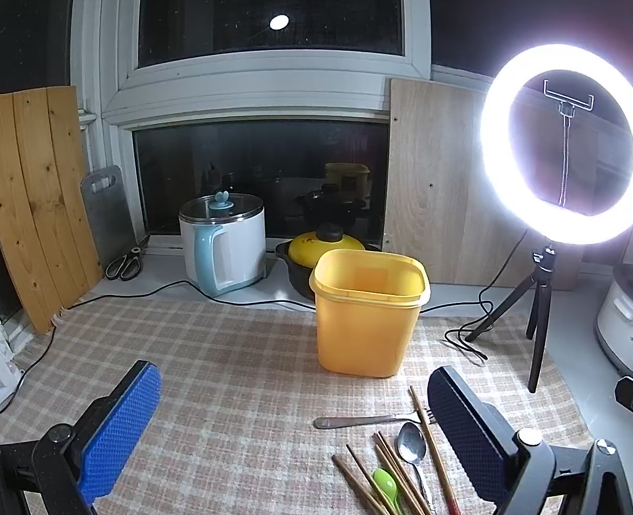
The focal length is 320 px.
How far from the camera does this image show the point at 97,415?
0.217ft

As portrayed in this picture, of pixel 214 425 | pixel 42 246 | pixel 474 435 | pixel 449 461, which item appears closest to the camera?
pixel 474 435

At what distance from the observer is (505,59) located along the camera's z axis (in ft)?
1.777

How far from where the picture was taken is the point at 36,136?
0.387 m

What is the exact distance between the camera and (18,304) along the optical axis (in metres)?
0.411

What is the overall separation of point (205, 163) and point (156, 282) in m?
0.298

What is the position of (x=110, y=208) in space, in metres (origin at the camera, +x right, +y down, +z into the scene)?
(-0.479, -0.123, 0.645)

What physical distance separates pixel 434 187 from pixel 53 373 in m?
0.750

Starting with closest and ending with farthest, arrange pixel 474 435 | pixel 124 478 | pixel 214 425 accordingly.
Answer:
pixel 474 435 → pixel 124 478 → pixel 214 425

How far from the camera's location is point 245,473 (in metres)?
0.279

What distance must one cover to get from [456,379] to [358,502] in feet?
0.855

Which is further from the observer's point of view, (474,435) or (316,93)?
(316,93)

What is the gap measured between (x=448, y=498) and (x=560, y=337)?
0.427 m

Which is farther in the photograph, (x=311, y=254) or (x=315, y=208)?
(x=315, y=208)

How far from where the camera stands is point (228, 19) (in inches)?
20.80

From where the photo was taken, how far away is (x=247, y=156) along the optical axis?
27.42 inches

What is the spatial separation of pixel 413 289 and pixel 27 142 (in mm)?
678

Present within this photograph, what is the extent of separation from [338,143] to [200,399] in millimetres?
564

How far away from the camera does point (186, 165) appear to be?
2.322ft

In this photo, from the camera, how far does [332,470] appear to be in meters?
0.290

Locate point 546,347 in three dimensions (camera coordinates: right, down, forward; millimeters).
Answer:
(420, 154, 461)

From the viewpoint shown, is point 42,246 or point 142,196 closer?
point 42,246

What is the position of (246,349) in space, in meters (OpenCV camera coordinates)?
(-0.103, 0.136, 0.457)
